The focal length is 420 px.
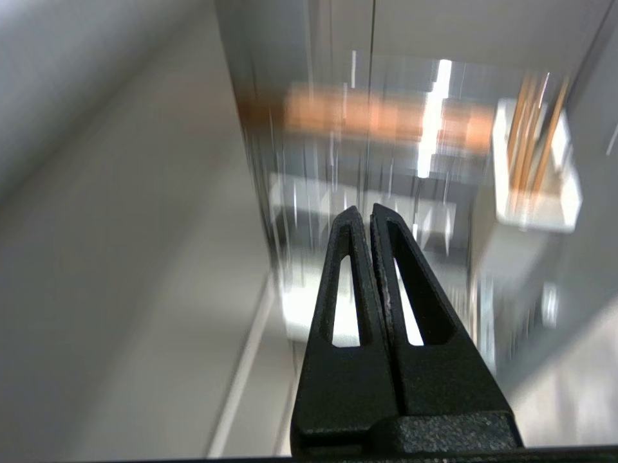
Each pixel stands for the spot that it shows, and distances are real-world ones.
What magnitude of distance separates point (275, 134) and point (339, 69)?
186 millimetres

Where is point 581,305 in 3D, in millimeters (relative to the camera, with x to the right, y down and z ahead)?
(338, 92, 497)

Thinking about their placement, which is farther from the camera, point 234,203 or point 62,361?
point 234,203

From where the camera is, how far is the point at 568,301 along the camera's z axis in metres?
0.525

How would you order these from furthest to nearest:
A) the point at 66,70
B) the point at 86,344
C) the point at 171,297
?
1. the point at 171,297
2. the point at 86,344
3. the point at 66,70

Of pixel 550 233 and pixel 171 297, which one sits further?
pixel 550 233

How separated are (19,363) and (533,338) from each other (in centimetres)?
62.8

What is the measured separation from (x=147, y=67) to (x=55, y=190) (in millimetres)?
90

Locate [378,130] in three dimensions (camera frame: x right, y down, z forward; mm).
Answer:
(86, -128, 524)

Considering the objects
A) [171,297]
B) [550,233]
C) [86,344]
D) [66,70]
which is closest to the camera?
[66,70]

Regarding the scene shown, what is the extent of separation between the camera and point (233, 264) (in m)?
0.407

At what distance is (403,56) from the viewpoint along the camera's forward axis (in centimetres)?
65.6

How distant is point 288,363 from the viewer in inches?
27.40

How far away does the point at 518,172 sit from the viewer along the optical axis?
1.498 ft

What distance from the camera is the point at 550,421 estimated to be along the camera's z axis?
2.666 feet

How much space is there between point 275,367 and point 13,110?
0.548 meters

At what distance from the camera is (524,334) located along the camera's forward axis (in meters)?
0.623

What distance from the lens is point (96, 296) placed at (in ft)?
0.716

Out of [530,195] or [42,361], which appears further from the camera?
[530,195]

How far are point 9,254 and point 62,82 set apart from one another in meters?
0.069

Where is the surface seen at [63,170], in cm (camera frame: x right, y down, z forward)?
(-10.6, -2.6, 18.5)

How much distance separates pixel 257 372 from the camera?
0.537 metres

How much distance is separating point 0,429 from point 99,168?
0.385 feet
